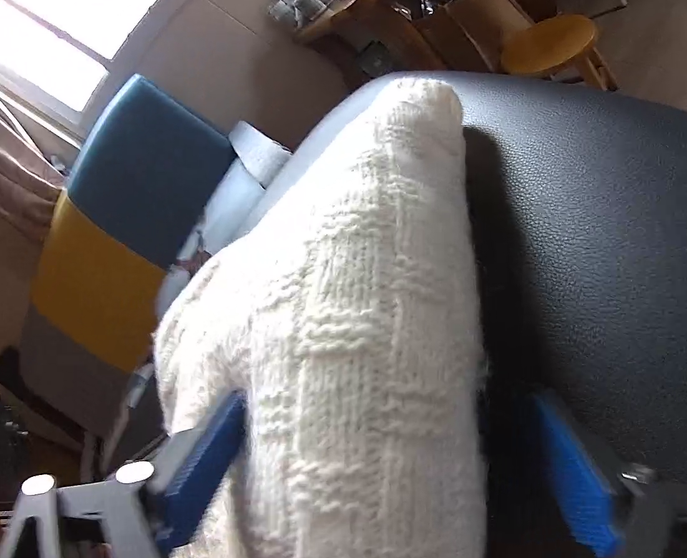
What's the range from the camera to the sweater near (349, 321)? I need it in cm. 9.5 cm
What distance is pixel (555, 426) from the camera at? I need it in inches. 3.1 in
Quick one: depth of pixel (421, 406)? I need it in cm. 8.7 cm
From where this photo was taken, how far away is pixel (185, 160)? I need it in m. 0.898 m
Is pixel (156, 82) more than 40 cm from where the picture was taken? Yes
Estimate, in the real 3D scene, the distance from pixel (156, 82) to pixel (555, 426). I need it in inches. 52.4 in
